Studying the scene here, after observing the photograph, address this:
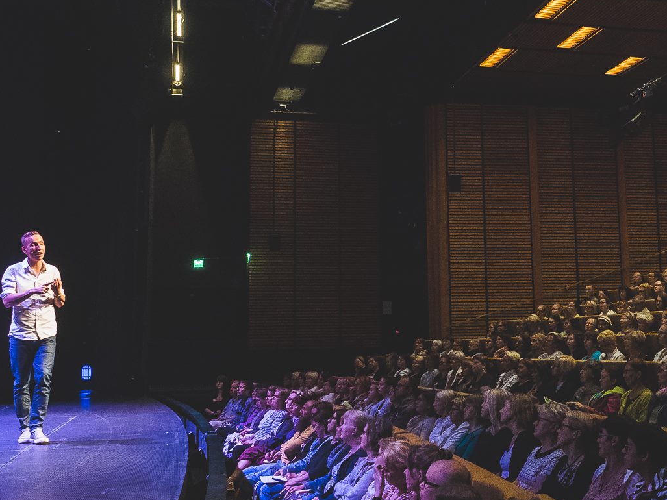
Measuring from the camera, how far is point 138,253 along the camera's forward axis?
34.5ft

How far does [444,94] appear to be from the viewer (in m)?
10.8

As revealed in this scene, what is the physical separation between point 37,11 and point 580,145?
23.9 ft

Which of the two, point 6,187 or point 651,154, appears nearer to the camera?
point 6,187

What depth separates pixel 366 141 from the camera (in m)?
11.7

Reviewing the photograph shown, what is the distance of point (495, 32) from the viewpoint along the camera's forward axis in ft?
28.0

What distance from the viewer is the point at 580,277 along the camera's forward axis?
11.0 meters

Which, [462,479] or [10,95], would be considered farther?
[10,95]

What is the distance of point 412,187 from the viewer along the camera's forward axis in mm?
11304

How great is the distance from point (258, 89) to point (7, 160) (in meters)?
3.82

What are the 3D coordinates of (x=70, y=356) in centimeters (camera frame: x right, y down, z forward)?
(-292, 119, 944)

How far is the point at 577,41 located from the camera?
8688 millimetres

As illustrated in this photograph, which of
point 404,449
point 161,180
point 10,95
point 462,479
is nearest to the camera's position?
point 462,479

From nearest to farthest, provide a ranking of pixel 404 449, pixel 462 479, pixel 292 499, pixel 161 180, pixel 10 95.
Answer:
pixel 462 479
pixel 404 449
pixel 292 499
pixel 10 95
pixel 161 180

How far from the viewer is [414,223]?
11.3 m

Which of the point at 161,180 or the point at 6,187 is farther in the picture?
the point at 161,180

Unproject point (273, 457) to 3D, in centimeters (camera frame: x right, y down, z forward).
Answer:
(-42, 151, 596)

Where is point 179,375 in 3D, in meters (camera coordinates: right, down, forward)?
(-1.98, 1.63, 10.85)

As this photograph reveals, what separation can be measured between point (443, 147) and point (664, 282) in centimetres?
362

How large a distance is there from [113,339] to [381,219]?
13.1ft

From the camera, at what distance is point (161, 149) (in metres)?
11.1

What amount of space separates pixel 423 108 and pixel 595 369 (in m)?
6.98

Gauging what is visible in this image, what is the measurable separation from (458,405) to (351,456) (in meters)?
0.84
